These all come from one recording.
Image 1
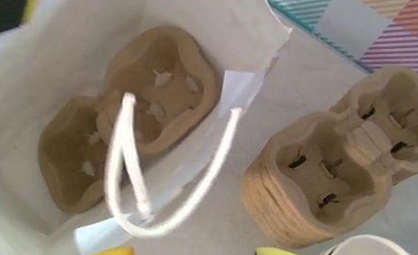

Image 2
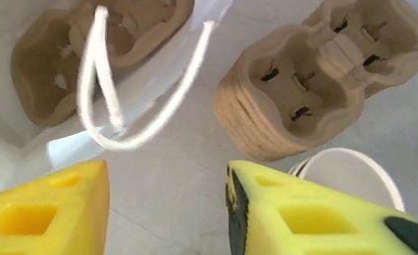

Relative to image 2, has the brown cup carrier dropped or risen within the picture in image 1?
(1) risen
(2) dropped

(2)

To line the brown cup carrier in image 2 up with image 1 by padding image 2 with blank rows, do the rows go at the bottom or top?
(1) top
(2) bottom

(1)

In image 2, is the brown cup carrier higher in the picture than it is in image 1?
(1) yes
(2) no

(1)

